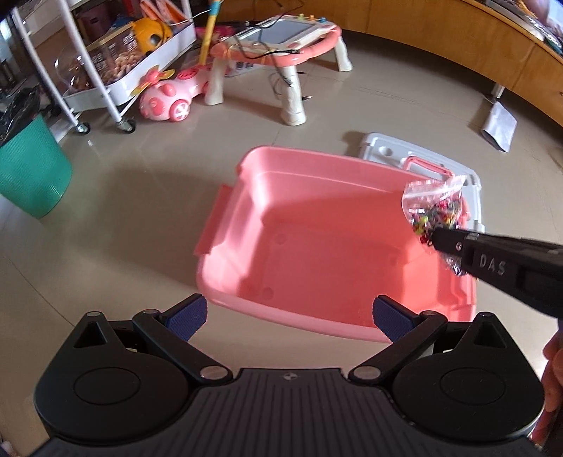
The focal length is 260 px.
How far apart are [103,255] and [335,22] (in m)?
0.875

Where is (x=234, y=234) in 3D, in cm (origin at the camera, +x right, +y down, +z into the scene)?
(-6.0, 0.0, 28.6)

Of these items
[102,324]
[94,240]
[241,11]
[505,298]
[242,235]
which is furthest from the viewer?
[241,11]

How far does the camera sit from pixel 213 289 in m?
0.226

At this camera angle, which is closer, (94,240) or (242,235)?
(242,235)

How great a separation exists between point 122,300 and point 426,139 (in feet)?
2.382

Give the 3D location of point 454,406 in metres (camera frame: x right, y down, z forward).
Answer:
(0.038, 0.040, 0.041)

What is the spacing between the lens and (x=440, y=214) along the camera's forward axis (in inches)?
7.52

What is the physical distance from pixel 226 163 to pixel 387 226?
12.96 inches

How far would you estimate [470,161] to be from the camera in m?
0.510

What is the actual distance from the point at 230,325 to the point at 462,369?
35.1cm

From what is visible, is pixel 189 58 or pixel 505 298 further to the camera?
pixel 189 58

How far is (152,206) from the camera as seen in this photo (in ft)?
1.514

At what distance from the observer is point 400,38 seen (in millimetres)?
574

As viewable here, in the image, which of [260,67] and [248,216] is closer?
[248,216]

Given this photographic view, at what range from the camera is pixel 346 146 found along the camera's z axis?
0.518 m

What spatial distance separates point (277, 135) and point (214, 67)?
0.238 meters

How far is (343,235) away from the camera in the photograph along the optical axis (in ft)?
1.377

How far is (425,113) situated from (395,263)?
464mm

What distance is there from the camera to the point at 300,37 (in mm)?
471

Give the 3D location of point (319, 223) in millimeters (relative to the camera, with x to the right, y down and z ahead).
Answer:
(49, -16, 411)

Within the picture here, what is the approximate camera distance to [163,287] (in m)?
0.390

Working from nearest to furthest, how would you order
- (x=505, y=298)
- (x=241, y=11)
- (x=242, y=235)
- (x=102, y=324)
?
1. (x=102, y=324)
2. (x=242, y=235)
3. (x=505, y=298)
4. (x=241, y=11)
